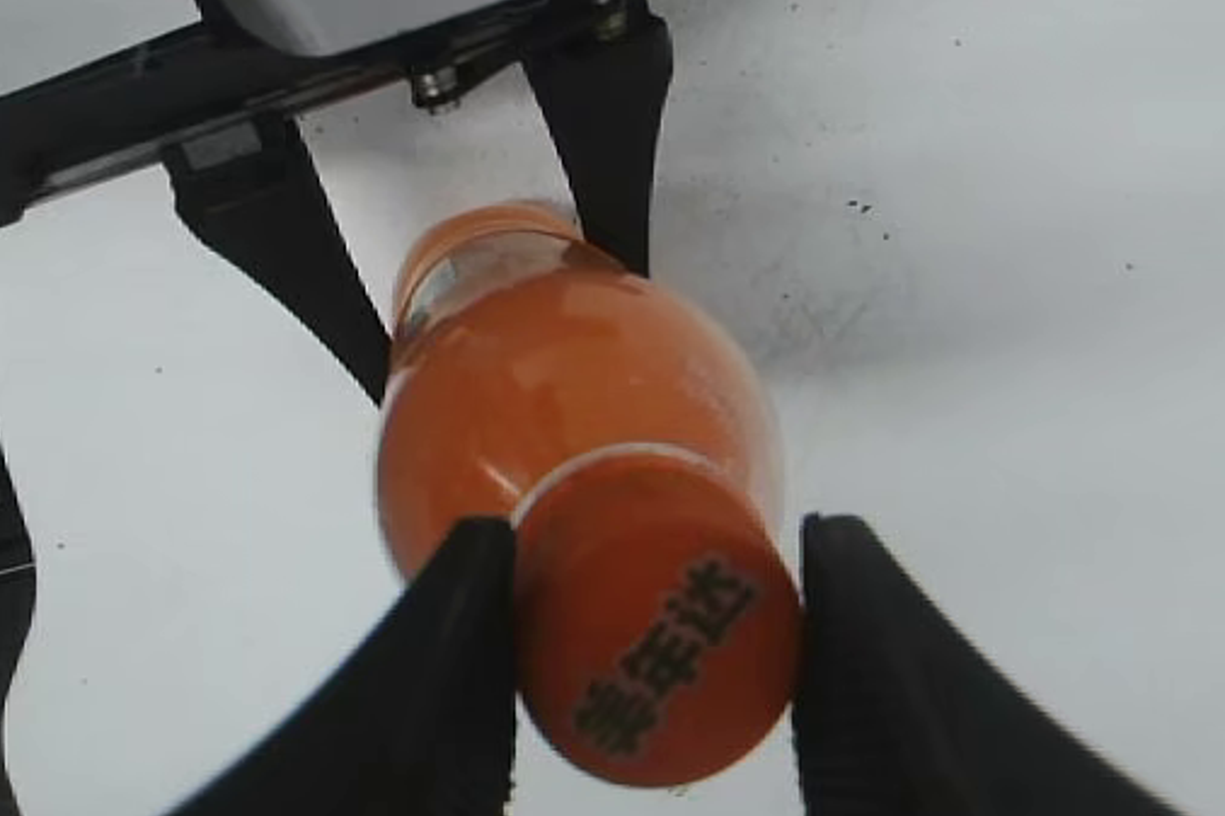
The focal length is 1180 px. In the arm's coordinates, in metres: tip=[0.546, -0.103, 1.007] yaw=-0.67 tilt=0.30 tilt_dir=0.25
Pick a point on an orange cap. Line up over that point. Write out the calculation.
Orange cap: pixel (657, 645)
Where the gripper would land: (663, 619)
Gap right in the picture ≈ -0.002 m
Gap up in the picture ≈ 0.003 m
Picture right, in the arm's axes = (cos(yaw), sin(yaw)) = (cos(-0.67), sin(-0.67)) = (0.784, -0.621)
Picture up, in the arm's axes = (-sin(yaw), cos(yaw)) = (0.621, 0.784)
Move = gap right * picture right + gap up * picture up = -0.002 * (0.784, -0.621) + 0.003 * (0.621, 0.784) = (0.000, 0.004) m
Goal = tip + move = (0.546, -0.103) + (0.000, 0.004) = (0.546, -0.099) m
Distance to move = sqrt(0.000^2 + 0.004^2) = 0.004 m
Already lined up (within 0.02 m)? 0.004 < 0.02, so yes
